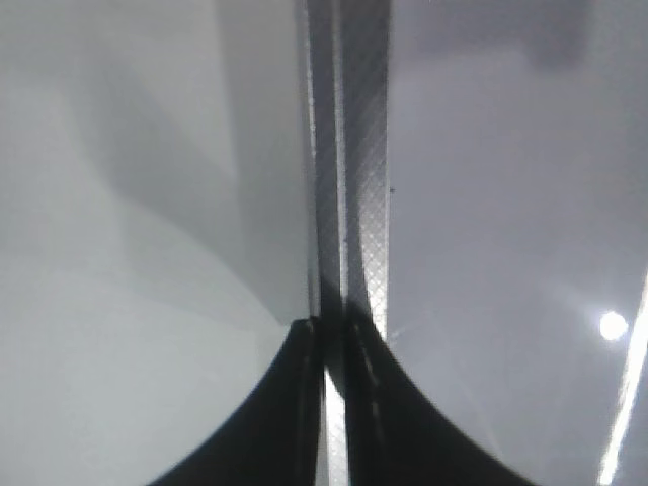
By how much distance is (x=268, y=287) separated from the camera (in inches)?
5.51

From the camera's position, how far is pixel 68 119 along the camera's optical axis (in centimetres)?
11.5

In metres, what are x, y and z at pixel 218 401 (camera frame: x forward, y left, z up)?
(0.155, 0.033, -0.054)

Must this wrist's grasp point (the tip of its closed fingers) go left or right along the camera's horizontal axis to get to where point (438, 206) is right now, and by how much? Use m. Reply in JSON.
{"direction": "right", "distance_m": 0.027}

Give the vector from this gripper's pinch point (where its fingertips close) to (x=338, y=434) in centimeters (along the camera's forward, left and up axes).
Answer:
(1.7, -0.1, -2.2)

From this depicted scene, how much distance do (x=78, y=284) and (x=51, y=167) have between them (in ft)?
0.10

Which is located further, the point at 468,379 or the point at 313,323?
the point at 468,379

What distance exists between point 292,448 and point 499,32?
9.7cm

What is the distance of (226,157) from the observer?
12.3 centimetres

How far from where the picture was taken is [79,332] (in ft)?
0.46

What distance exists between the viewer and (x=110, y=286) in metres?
0.13

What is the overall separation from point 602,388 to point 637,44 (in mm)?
105

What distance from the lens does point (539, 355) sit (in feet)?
0.50

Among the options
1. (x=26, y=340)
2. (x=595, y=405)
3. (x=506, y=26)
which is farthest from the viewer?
(x=595, y=405)

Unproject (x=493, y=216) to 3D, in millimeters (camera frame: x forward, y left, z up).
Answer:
(131, -45, 3)

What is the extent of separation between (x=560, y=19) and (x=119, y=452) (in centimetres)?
17.3

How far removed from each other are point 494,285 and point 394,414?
73 mm

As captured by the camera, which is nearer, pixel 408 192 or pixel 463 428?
pixel 408 192

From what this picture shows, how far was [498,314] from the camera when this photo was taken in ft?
0.47

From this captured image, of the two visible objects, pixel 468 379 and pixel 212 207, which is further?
pixel 468 379

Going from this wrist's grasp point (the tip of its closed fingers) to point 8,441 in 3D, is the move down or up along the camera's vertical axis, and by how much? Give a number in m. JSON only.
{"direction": "down", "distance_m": 0.030}

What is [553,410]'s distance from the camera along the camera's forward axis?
6.38 inches

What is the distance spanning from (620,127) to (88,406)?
16.6 centimetres

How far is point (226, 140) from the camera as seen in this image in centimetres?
12.1

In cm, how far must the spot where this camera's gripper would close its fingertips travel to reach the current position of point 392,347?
3.1

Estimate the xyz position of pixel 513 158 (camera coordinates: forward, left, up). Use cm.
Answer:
(12.6, -4.8, 1.7)

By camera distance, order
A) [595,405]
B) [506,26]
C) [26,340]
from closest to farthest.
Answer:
1. [506,26]
2. [26,340]
3. [595,405]
